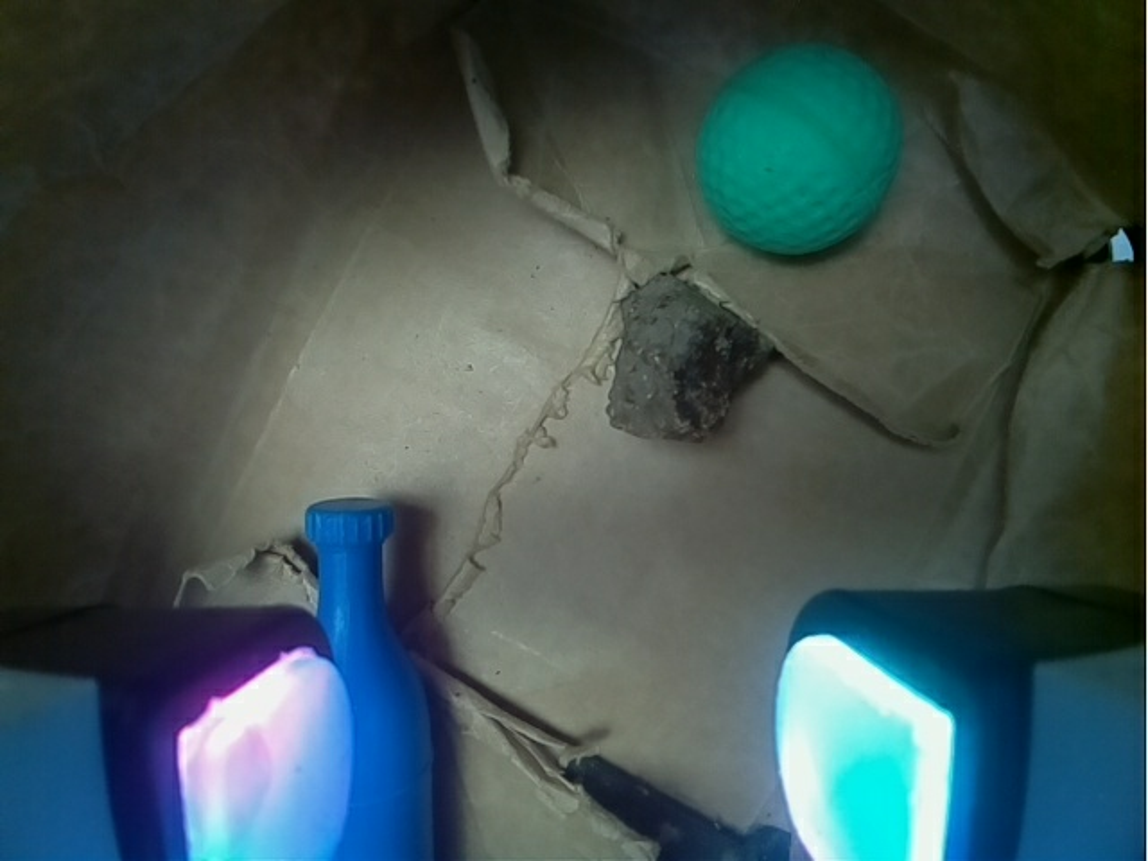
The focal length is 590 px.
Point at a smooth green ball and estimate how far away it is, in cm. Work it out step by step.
Pixel: (800, 149)
Edge pixels: (749, 248), (847, 52)
Size in pixels = √((847 − 749)² + (248 − 52)²) = 219 px
Real size ≈ 4.0 cm
Depth = focal length × real size ÷ size in pixels = 590 × 4.0 ÷ 219 = 10.8 cm
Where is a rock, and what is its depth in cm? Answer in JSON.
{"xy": [678, 357], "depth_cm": 10.7}
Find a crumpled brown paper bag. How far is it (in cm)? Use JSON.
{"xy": [357, 357], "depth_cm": 14.7}
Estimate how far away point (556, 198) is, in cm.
12.6
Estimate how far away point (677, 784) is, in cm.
13.7
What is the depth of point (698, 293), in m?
0.126
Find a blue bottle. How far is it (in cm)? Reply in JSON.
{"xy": [372, 682], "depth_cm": 12.0}
